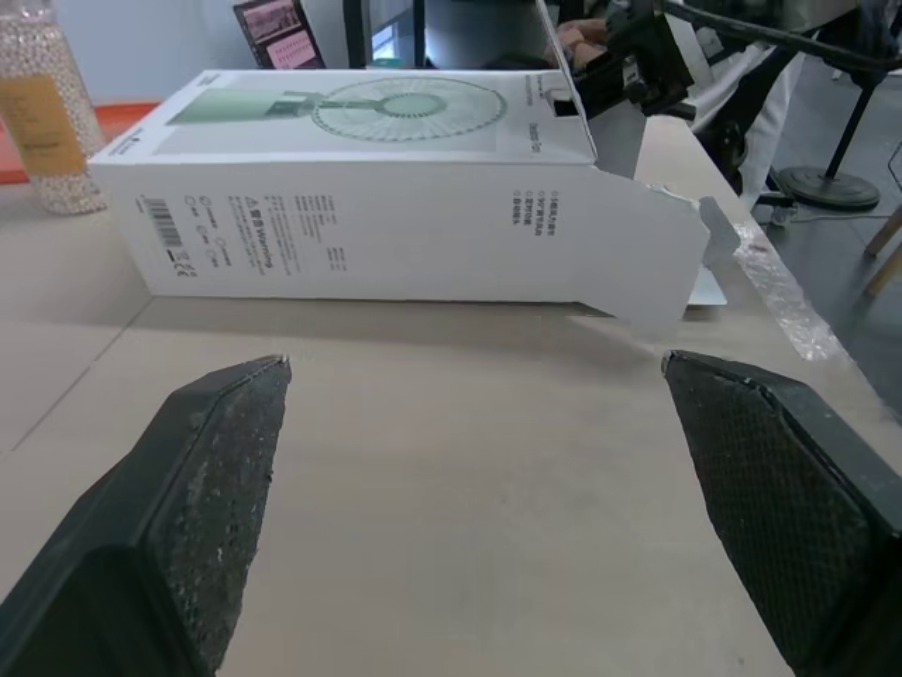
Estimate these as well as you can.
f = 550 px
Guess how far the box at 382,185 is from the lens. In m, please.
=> I'd say 0.262 m.
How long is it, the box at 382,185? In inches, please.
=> It's about 11.1 in long.
